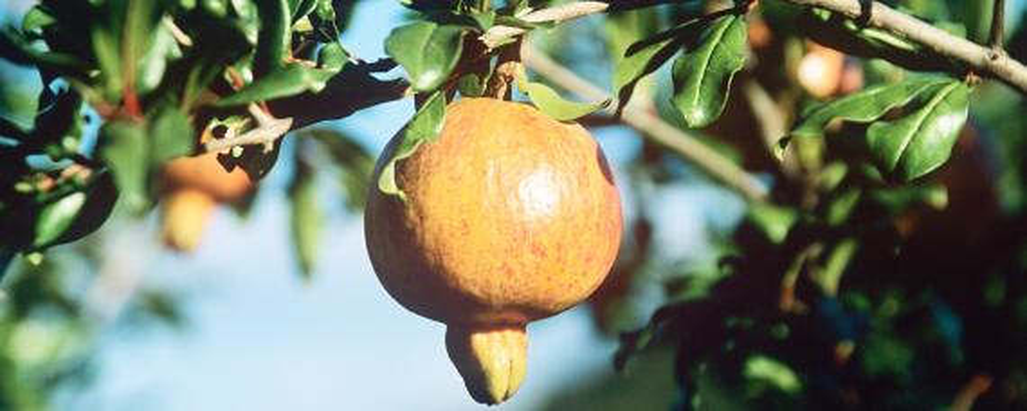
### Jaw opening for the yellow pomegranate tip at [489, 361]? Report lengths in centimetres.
2.4 cm or so.

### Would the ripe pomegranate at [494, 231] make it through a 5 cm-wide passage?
no

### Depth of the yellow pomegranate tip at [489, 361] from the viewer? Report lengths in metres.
0.525 m or so.

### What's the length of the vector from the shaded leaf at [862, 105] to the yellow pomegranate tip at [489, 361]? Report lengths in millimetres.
I get 156 mm.

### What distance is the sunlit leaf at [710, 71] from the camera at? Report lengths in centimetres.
I'd say 54.4 cm.

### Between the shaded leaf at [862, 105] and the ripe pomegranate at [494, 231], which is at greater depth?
The more distant is the shaded leaf.

